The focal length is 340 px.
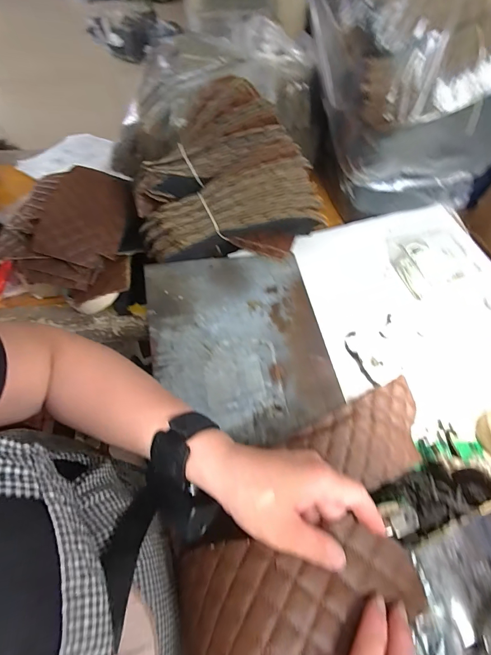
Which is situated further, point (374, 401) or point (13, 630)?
point (374, 401)

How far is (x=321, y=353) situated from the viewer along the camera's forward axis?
1.633ft

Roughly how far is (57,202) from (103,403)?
1.338 ft

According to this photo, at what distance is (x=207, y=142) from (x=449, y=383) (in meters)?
0.518

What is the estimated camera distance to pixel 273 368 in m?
0.497

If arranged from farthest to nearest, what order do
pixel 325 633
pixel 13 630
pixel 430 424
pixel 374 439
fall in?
pixel 430 424 → pixel 374 439 → pixel 325 633 → pixel 13 630

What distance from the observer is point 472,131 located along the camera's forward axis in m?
0.428

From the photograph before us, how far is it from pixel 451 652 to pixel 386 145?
53.2 cm

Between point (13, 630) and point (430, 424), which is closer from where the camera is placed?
point (13, 630)

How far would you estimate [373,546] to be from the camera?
28.3 cm

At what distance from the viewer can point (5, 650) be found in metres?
0.167

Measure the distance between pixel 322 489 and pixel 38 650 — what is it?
177mm

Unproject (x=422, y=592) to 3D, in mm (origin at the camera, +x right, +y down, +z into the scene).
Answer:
(135, 197, 278)

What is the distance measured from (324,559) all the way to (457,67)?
52.9 centimetres

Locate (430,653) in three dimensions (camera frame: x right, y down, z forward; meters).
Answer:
(0.136, 0.232, 0.271)

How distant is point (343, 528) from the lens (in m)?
0.287

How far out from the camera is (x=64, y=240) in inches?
20.85

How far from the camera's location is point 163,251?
21.38 inches

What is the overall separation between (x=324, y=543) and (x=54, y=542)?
6.88 inches

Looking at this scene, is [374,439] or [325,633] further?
[374,439]

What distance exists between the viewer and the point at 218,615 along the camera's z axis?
0.902 feet

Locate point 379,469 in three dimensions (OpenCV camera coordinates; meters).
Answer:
(0.143, 0.145, 0.375)

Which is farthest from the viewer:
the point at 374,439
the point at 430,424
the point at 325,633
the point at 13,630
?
the point at 430,424
